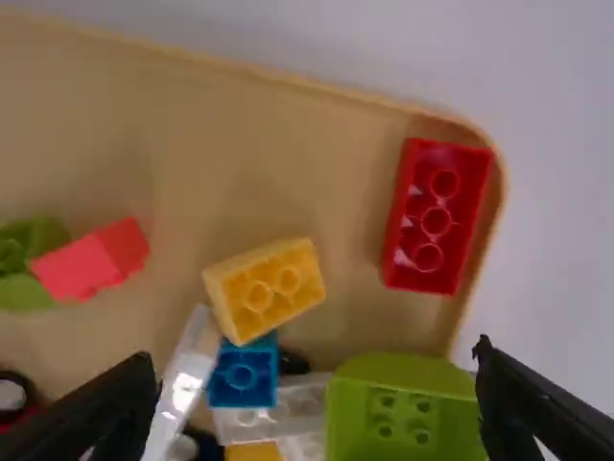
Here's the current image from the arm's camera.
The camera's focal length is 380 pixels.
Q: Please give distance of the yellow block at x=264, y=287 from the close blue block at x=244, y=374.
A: The distance is about 4.4cm.
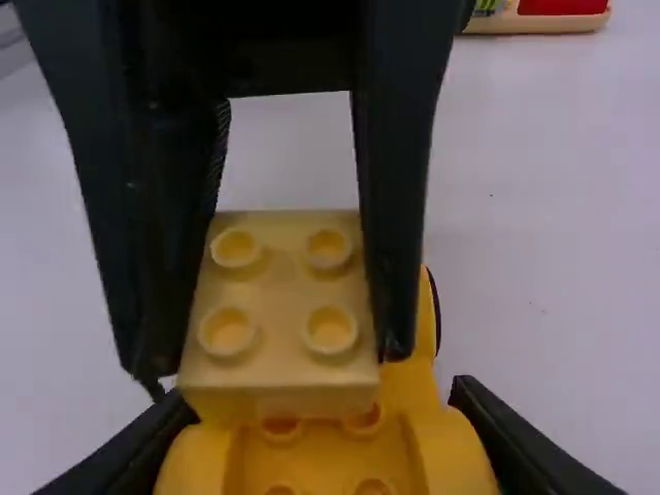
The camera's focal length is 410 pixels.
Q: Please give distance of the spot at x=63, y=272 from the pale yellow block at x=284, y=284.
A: The distance is about 12.3cm.
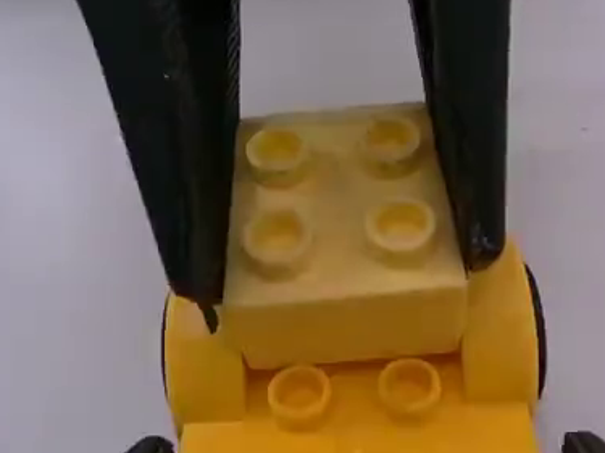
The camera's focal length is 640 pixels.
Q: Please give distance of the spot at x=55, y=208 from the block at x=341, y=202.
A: The distance is about 10.2cm.
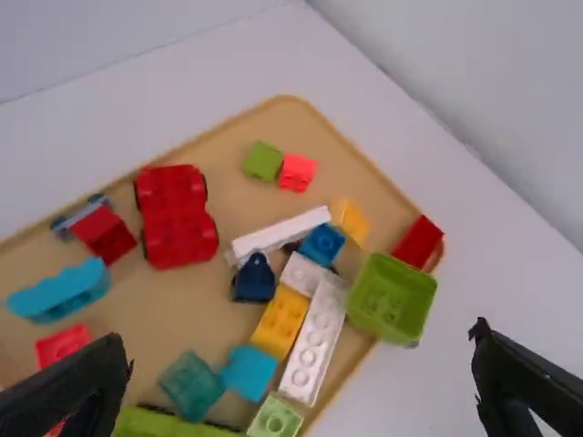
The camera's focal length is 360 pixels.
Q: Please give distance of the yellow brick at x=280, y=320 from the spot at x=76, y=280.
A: The distance is about 15.5cm.
